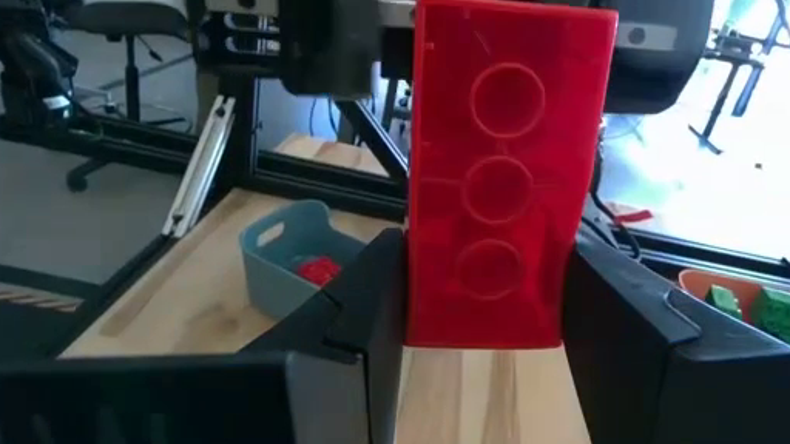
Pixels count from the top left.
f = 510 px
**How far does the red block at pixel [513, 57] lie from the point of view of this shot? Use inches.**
3.3

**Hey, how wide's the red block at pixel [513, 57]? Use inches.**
1.2

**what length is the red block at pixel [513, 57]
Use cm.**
6.3

